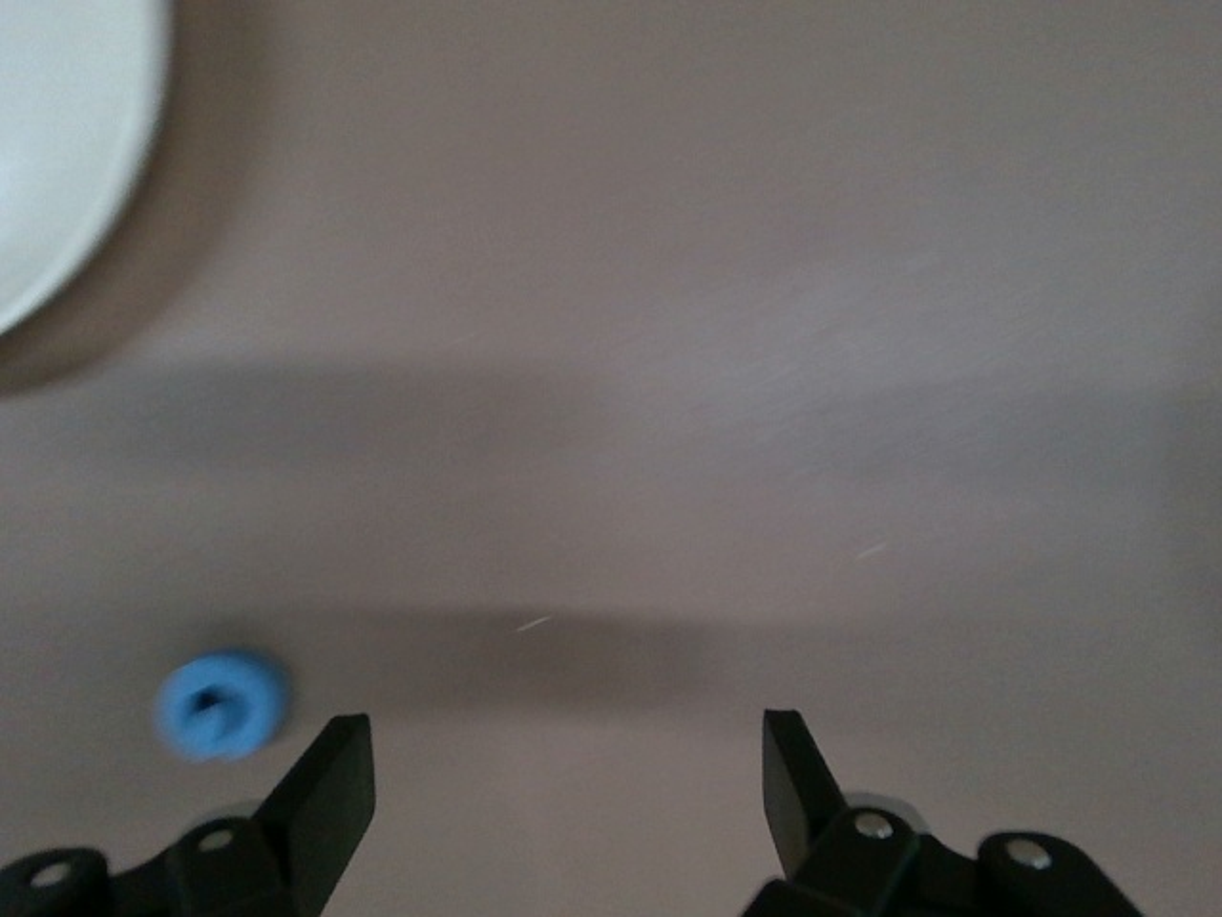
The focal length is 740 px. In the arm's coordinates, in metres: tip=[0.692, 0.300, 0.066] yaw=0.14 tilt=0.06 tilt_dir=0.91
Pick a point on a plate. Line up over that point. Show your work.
Plate: at (83, 62)
Where the gripper would land: (569, 637)
Error right in the image ≈ -0.127 m
Error up in the image ≈ 0.165 m
Image right, in the arm's axes = (cos(yaw), sin(yaw)) = (cos(0.14), sin(0.14)) = (0.990, 0.140)
Image up, in the arm's axes = (-sin(yaw), cos(yaw)) = (-0.140, 0.990)
Move = error right × image right + error up × image up = -0.127 × (0.990, 0.140) + 0.165 × (-0.140, 0.990) = (-0.149, 0.146) m
Target = tip + move = (0.692, 0.300) + (-0.149, 0.146) = (0.543, 0.446) m
Length of the move = √((-0.149)² + 0.146²) = 0.209 m
Lined up before the move (within 0.02 m)? 0.209 ≥ 0.02, so no
